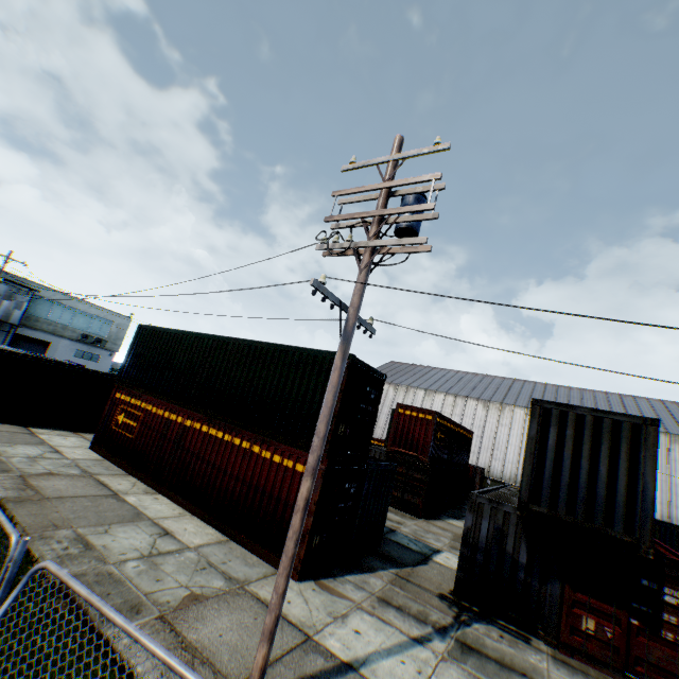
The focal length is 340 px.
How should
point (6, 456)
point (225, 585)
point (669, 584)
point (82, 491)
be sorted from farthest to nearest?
point (6, 456)
point (82, 491)
point (669, 584)
point (225, 585)

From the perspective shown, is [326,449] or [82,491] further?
[82,491]

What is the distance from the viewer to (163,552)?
27.1 feet

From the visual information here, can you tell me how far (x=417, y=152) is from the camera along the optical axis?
6.47m

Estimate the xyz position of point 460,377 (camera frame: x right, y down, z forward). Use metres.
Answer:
(19.95, 6.18, 55.75)

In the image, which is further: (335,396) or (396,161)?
(396,161)

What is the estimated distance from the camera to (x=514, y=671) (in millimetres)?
7273

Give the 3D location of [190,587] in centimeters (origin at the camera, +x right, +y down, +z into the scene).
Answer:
(-314, 522, 715)

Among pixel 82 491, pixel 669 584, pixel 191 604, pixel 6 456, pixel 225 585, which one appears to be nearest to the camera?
pixel 191 604

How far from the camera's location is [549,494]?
334 inches

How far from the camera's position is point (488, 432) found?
43094 millimetres

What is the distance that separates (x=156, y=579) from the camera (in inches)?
279

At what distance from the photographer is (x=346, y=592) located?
867cm

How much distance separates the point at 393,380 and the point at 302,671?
48.9 m

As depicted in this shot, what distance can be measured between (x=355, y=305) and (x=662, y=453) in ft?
149

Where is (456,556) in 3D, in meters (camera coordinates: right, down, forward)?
(4.84, 8.96, 14.02)

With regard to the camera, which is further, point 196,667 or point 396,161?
point 396,161

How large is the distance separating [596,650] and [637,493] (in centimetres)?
418

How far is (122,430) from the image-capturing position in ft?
47.6

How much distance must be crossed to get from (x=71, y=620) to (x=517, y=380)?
5833 cm

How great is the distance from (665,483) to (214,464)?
144ft

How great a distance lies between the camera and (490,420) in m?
43.7

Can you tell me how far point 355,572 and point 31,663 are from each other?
7.50m
